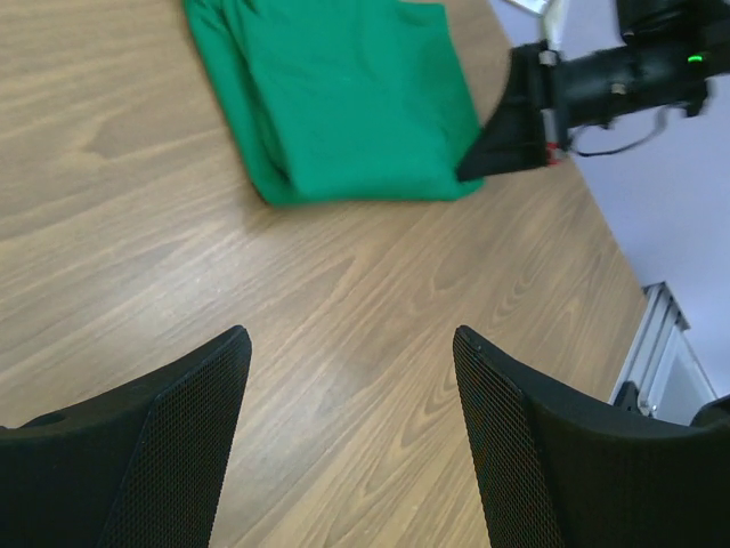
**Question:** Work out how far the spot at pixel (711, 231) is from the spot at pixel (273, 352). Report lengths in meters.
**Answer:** 0.641 m

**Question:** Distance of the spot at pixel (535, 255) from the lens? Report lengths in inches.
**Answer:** 20.4 in

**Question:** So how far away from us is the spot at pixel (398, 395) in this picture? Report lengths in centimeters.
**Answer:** 34.8 cm

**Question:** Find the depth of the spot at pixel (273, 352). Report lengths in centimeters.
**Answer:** 29.5 cm

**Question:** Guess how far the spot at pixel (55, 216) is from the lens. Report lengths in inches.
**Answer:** 9.4 in

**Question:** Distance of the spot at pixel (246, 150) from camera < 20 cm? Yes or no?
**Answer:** No

